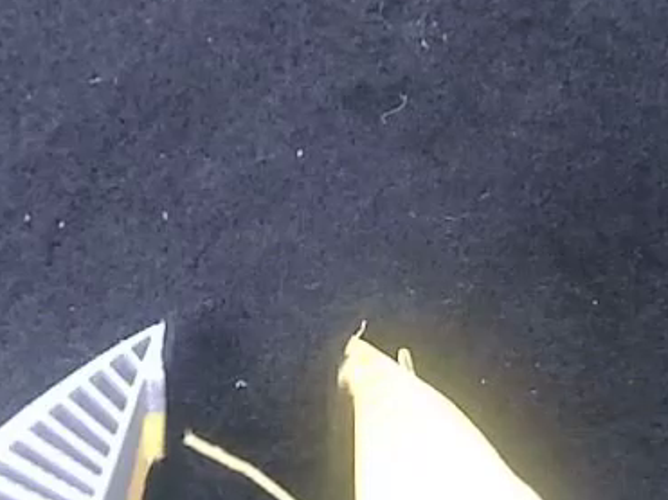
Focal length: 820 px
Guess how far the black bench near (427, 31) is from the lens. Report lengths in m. 0.143 metres
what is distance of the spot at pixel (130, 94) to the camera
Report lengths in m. 0.132 metres
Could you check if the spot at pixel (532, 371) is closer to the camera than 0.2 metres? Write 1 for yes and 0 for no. 1
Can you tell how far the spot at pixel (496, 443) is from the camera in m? 0.143 metres
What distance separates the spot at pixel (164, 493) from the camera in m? 0.131 metres
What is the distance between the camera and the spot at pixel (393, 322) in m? 0.140 metres
